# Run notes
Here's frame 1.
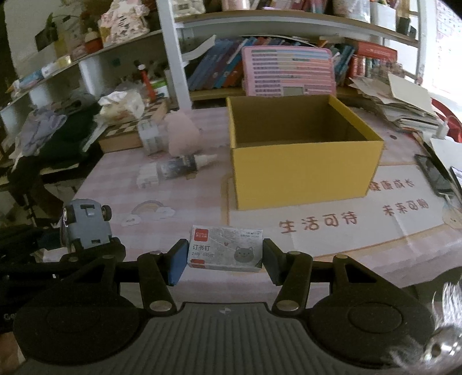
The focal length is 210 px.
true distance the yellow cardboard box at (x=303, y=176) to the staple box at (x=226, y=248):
206 millimeters.
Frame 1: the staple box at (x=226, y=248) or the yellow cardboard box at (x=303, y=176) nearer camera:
The staple box.
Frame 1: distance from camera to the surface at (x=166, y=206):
379 millimeters.
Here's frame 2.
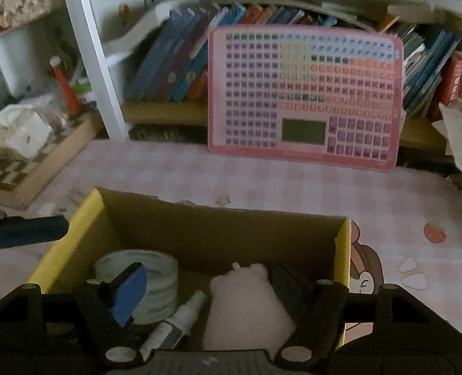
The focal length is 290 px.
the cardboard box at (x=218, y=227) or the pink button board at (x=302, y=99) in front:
The cardboard box.
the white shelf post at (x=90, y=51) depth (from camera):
461 millimeters.
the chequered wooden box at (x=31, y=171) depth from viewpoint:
449 millimeters.
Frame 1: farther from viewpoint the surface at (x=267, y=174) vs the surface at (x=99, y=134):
The surface at (x=99, y=134).
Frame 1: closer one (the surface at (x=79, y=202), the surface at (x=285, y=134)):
The surface at (x=79, y=202).
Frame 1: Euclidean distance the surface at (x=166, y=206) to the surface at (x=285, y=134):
312 millimeters.
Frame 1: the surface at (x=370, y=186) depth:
349 millimeters.
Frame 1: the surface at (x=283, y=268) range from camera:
92 millimeters.
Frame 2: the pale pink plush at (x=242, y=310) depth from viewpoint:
221 millimeters.
